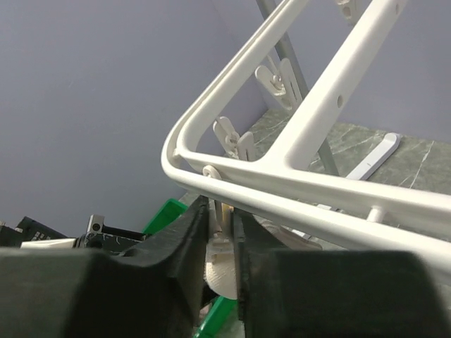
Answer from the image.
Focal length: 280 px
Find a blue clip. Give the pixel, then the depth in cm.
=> blue clip not found
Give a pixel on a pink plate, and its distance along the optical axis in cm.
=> not found
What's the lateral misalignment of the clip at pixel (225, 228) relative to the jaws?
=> 0.3 cm right
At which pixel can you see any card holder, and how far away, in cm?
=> not in view
